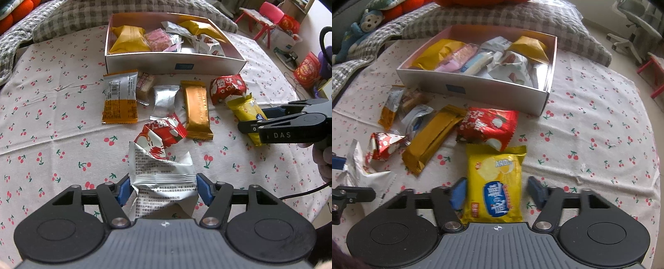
The distance of the cherry-print cloth located at (52,128) from the small biscuit pack located at (145,84) is about 152mm.
Measured from the camera, the silver pouch located at (165,101) is 204mm away.
From the viewpoint of this photo, the open white box located at (176,64) is 226mm away.
From the look of it, the small biscuit pack located at (145,84) is 207mm from the camera.
The vector from the surface at (84,44) to the crumpled white snack wrapper located at (164,176) has a length of 328mm.
The estimated depth of the cherry-print cloth located at (52,128) from the camera is 181mm.
The z-distance from the camera to the crumpled white snack wrapper located at (164,176) is 134mm.
